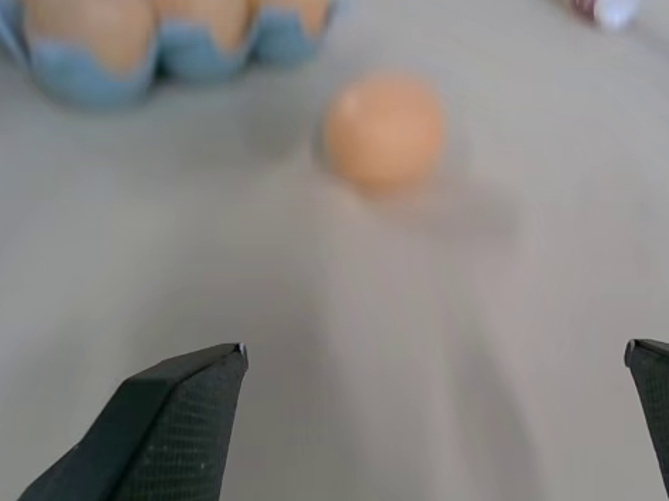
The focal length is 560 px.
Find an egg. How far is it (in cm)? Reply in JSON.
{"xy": [385, 119], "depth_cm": 19.7}
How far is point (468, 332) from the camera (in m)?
0.174
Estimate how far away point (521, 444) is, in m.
0.147
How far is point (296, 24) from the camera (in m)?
0.249
